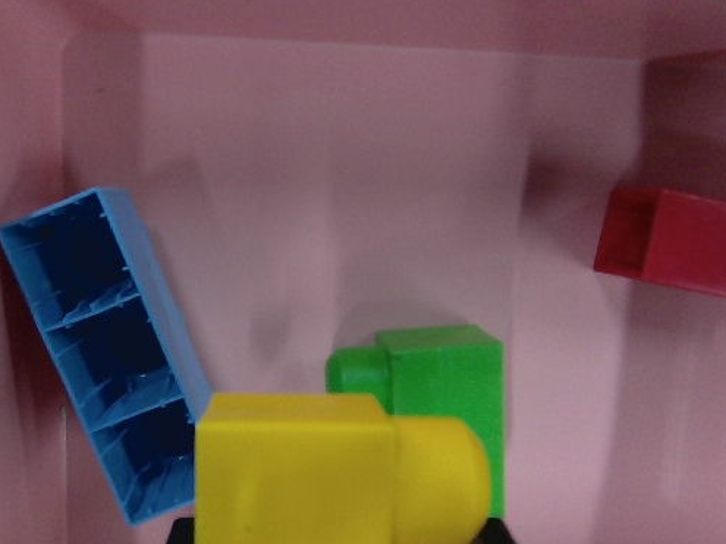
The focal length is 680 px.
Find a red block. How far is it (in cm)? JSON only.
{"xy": [665, 236], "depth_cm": 22.4}
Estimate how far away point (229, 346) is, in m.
0.25
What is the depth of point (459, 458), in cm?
14.0
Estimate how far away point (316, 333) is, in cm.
25.1
